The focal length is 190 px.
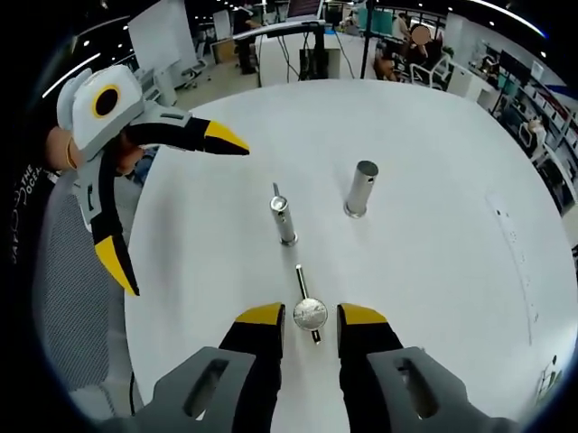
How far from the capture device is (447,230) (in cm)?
18.9

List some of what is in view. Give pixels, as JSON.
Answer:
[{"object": "cottered end pin", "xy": [310, 314]}]

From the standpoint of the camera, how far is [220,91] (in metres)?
2.192

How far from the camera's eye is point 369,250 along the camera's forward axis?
0.185 metres

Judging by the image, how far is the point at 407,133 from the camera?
11.18 inches

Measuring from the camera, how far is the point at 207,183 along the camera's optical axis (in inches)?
9.57

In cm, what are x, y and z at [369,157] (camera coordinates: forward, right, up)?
(25.1, 9.9, 9.0)

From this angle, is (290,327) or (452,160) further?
(452,160)

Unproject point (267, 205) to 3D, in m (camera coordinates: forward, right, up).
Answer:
(0.219, -0.038, 0.018)

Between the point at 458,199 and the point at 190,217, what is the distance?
37.3cm

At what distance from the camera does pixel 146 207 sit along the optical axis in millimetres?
232

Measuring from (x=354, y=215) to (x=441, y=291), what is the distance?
133 millimetres

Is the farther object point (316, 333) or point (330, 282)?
point (330, 282)

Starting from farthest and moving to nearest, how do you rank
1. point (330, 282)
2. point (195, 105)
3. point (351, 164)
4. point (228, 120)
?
point (195, 105), point (228, 120), point (351, 164), point (330, 282)

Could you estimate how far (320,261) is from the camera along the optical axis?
0.183 m

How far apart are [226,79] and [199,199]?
3520 millimetres

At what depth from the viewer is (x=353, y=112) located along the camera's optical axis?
318mm

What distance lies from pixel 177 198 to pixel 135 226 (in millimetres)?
92
